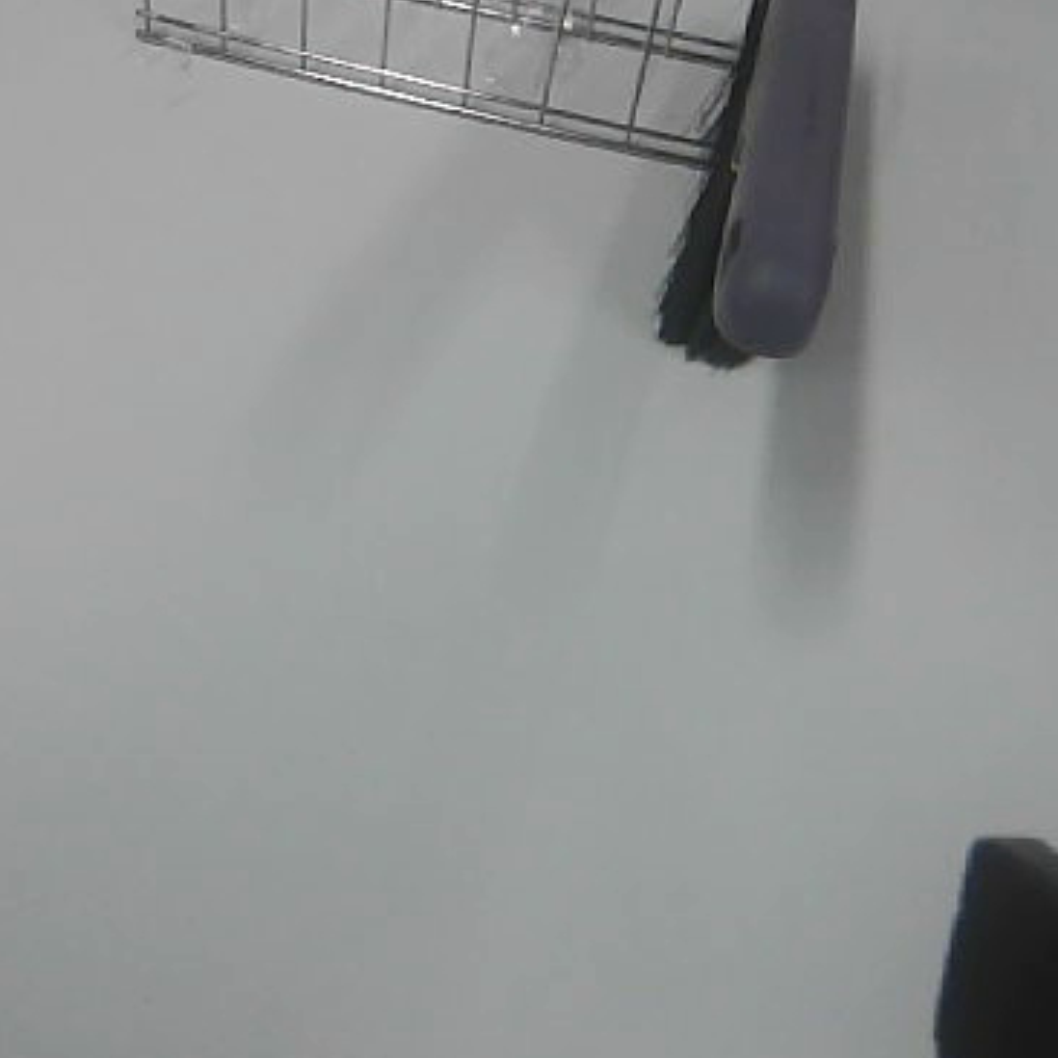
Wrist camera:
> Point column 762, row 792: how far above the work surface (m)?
0.000
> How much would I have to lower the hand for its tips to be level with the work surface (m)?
0.244
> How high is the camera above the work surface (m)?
0.356
